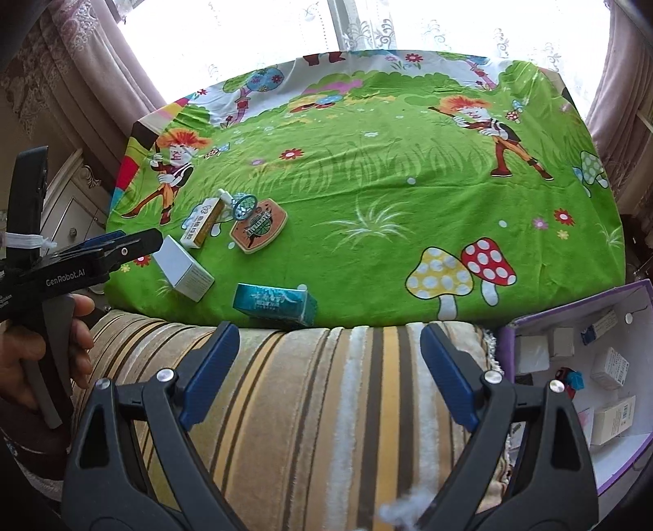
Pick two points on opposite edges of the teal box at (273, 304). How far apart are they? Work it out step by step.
Physical span ≈ 2.9 cm
Edges: (273, 321), (275, 287)
Span in the image = √((275 - 273)² + (321 - 287)²) = 34 px
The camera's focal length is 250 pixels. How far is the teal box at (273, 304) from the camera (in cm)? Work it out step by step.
Distance from the camera = focal length × physical span / span in the image = 250 × 2.9 / 34 = 21.3 cm
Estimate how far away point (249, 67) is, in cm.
56.3
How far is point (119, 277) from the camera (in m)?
0.279
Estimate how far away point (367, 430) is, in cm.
10.6
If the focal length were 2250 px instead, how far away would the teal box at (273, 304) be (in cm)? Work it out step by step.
Distance from the camera = focal length × physical span / span in the image = 2250 × 2.9 / 34 = 191.9 cm
